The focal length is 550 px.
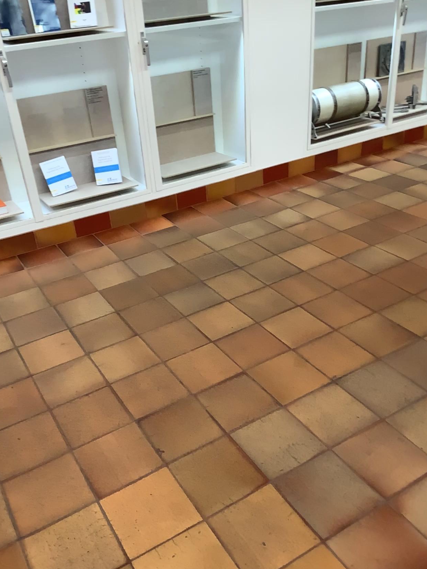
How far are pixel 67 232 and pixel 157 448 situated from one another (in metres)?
2.00

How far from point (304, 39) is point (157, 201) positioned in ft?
5.09

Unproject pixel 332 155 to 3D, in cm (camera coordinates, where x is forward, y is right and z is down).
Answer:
(450, 97, -106)

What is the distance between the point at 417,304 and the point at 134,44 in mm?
2177

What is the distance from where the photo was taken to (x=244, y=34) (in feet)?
11.8

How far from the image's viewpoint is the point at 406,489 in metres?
1.70

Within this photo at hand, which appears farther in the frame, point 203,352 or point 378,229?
point 378,229

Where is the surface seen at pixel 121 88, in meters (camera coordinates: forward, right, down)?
(3.37, -0.57, -1.21)

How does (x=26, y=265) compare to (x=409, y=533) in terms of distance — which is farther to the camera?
(x=26, y=265)

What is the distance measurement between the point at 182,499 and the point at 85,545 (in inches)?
12.5

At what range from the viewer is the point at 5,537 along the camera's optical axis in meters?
1.62

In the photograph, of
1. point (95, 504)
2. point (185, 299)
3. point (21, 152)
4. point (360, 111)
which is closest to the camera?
point (95, 504)

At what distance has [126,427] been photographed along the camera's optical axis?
200 centimetres

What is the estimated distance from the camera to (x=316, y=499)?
168cm

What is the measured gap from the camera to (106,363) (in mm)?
2346

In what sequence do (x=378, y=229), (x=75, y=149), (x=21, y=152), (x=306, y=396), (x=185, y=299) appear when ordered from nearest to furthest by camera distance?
(x=306, y=396) < (x=185, y=299) < (x=21, y=152) < (x=378, y=229) < (x=75, y=149)

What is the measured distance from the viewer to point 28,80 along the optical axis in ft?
11.1

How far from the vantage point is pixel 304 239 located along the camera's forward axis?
10.8 ft

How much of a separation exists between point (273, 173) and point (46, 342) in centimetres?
241

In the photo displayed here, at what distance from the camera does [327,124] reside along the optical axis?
4.42 metres

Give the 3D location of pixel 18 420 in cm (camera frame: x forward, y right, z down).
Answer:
(206, -74, 51)

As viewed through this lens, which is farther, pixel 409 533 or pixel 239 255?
pixel 239 255

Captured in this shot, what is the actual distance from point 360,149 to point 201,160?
1450 mm
